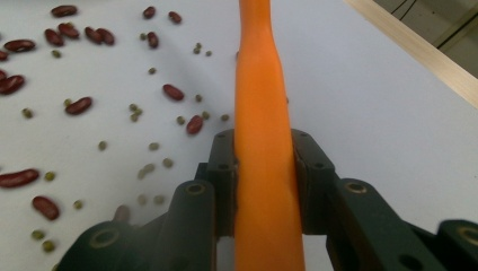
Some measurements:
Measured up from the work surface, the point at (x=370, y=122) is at 0 centimeters.
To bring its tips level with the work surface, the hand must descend 4 centimeters.
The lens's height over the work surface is 14 centimeters.
